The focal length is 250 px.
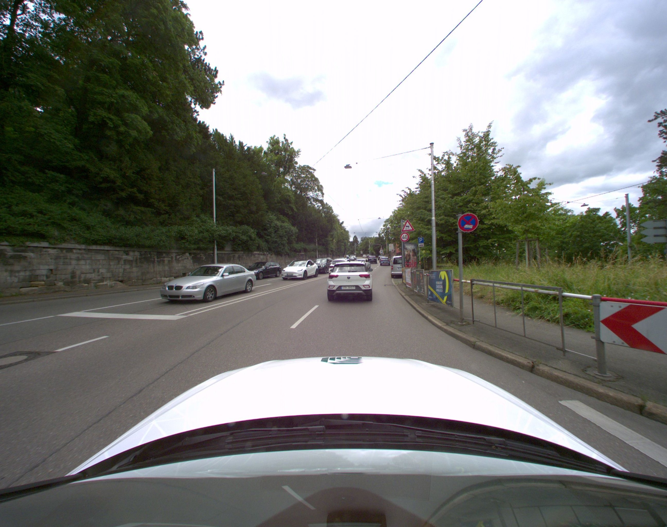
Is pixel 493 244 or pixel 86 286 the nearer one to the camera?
pixel 86 286

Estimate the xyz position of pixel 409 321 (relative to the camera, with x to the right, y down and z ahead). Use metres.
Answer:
(1.83, 1.49, 6.37)

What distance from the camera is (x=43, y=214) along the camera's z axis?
11314 millimetres

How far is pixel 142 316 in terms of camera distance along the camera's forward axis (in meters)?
7.19

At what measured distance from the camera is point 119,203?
15.8 metres

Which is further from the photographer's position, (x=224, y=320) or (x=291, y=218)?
(x=291, y=218)

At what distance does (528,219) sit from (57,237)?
21.0 metres

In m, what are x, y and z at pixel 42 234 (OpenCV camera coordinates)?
(-13.21, -1.21, 11.17)

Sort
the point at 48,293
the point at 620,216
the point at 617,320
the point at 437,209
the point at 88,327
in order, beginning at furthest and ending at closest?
the point at 620,216 > the point at 437,209 > the point at 48,293 > the point at 88,327 > the point at 617,320

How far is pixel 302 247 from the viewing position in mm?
36688

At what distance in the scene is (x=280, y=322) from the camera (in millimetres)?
6417

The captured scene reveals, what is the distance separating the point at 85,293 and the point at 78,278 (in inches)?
64.2

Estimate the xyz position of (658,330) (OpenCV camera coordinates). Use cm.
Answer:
(347, 73, 270)

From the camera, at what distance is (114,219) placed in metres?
14.7

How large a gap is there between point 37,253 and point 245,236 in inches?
525

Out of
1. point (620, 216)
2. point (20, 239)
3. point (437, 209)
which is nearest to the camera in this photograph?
point (20, 239)

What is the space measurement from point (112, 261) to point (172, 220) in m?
4.69

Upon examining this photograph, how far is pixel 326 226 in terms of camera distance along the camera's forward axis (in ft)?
157

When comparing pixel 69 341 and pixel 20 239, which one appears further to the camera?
pixel 20 239

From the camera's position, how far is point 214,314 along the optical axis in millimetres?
7376

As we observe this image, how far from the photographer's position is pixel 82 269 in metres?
12.1

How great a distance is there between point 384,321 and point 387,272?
67.7 ft

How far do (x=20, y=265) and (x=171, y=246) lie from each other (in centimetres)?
660
